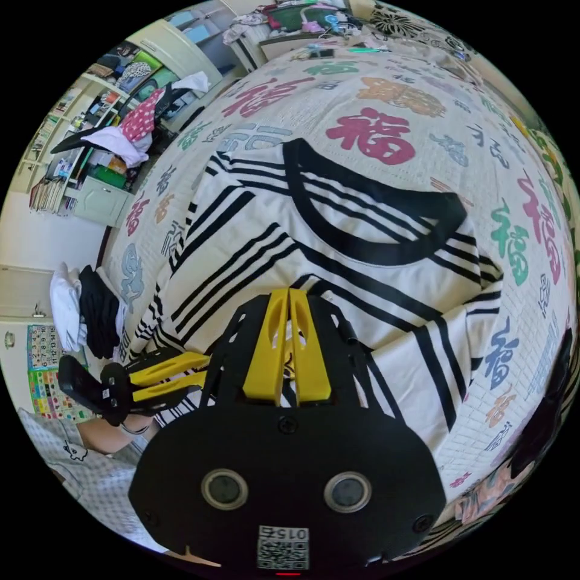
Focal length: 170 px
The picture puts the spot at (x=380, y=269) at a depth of 5.9 inches.
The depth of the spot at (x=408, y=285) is 5.6 inches.
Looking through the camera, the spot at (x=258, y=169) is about 7.4 inches away.
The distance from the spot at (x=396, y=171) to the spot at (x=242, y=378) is 9.8 inches.
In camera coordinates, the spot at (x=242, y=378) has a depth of 2.5 inches.
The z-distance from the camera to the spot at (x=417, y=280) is 5.4 inches.
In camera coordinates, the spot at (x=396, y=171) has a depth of 5.7 inches.
